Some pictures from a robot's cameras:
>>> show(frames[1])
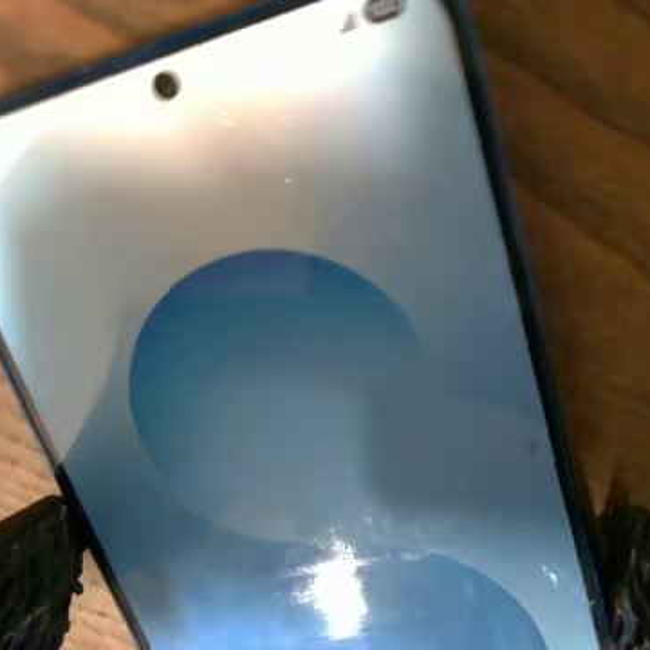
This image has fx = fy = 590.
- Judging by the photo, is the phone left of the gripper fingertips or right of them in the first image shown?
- Left
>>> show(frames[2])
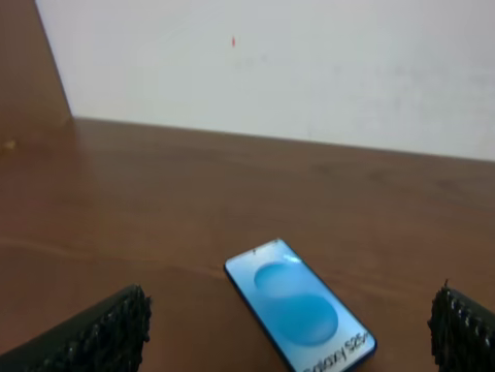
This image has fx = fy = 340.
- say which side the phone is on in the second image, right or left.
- Right
